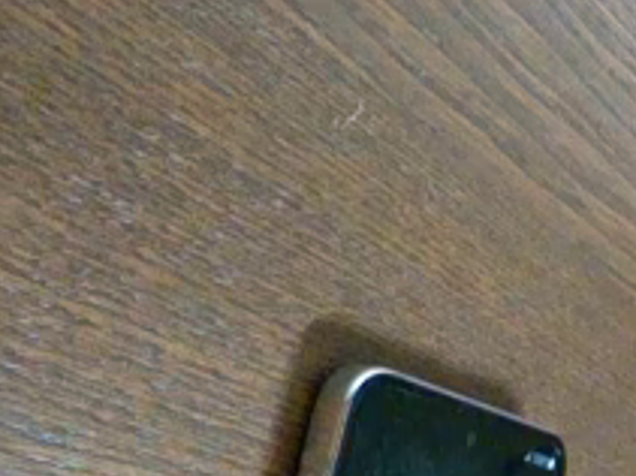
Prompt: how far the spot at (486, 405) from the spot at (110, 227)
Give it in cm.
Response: 10 cm

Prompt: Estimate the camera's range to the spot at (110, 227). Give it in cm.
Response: 13 cm

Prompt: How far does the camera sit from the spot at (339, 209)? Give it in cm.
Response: 16 cm

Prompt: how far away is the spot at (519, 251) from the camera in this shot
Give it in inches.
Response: 8 in

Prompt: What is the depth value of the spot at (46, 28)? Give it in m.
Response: 0.12 m

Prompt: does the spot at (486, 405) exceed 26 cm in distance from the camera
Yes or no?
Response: no

